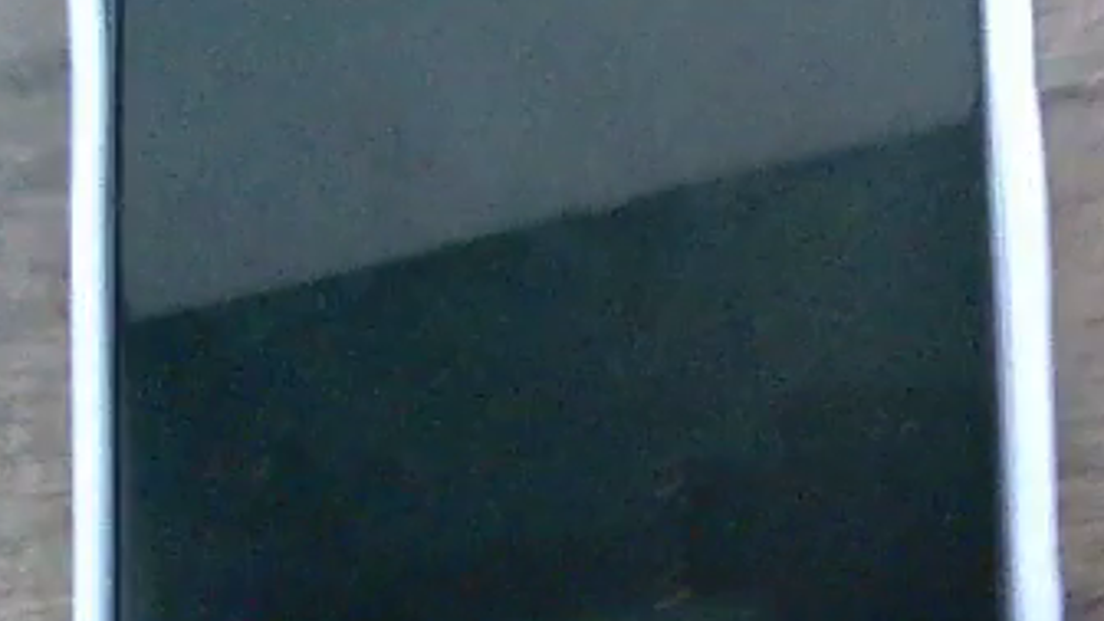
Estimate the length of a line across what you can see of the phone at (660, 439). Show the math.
Physical size ~ 7.6 cm
Edge pixels: (75, 442), (1051, 438)
Apparent size = sqrt((1051 - 75)**2 + (442 - 438)**2) = 976 px
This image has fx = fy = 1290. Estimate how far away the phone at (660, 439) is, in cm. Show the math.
Distance = focal length * physical size / apparent size = 1290 * 7.6 / 976 = 10.0 cm
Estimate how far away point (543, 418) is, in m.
0.098
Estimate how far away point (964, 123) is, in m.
0.097
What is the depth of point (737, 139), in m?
0.098
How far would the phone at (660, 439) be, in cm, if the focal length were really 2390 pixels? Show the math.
Distance = focal length * physical size / apparent size = 2390 * 7.6 / 976 = 18.6 cm
